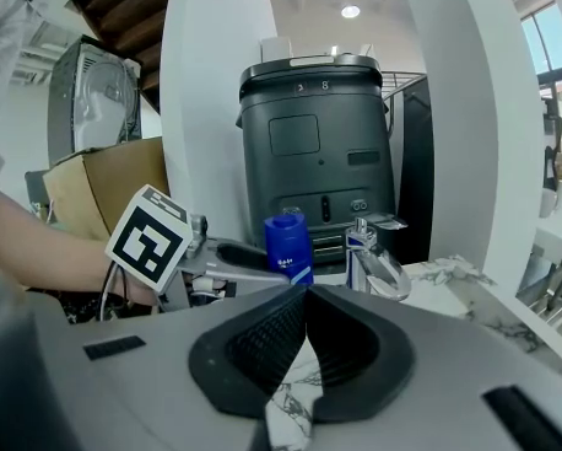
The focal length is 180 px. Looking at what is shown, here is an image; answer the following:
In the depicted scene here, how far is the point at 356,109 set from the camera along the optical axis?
487 millimetres

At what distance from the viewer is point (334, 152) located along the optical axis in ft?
1.76

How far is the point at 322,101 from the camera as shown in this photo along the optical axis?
0.49 meters

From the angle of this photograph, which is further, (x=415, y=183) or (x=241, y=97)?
(x=415, y=183)

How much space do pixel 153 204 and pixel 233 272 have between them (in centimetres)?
10.1

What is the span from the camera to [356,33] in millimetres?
3100

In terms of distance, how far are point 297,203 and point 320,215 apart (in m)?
0.09

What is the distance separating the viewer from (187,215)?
20.1 cm

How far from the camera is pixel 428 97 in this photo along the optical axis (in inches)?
18.50

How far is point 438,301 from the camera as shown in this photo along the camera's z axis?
0.25m

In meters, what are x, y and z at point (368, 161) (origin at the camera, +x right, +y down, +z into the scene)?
(0.285, -0.205, 0.537)

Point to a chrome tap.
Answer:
(374,256)

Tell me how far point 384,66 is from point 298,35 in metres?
2.62

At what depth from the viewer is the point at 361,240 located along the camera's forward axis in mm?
220

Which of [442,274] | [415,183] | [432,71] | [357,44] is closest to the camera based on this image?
[442,274]

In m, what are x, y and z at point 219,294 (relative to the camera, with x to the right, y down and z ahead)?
(-0.066, 0.073, 0.194)

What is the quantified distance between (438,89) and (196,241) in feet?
2.12

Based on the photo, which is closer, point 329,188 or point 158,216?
point 158,216
